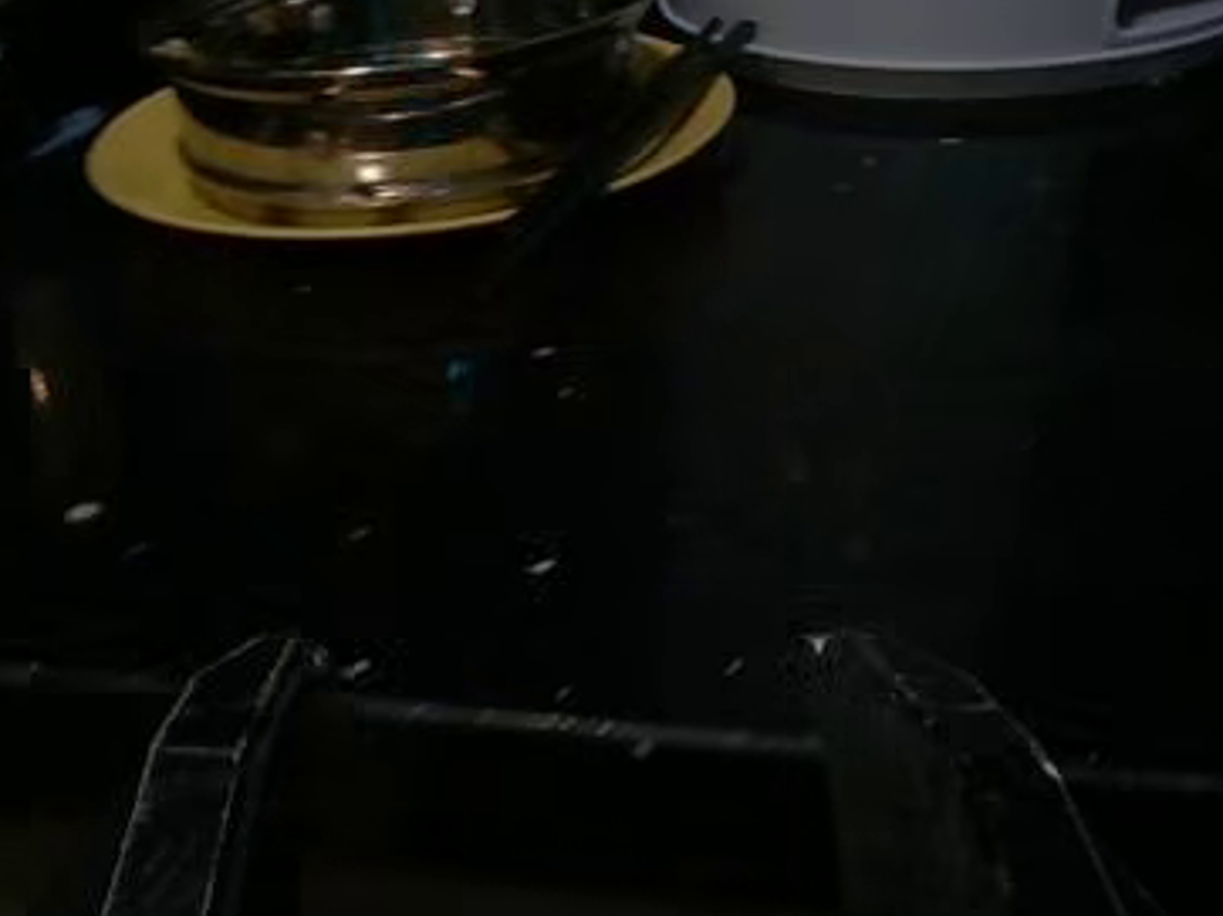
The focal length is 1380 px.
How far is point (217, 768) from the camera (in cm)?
8.3
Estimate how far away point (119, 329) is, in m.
0.39
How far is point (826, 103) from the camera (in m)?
0.51
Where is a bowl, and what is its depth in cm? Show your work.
Position in the image: (420, 76)
Edges: (181, 98), (629, 60)
Apparent size = √((629 - 181)² + (98 - 60)²) = 450 px
Actual size ≈ 14.2 cm
Distance from the camera = focal length · actual size / apparent size = 1380 · 14.2 / 450 = 43.5 cm
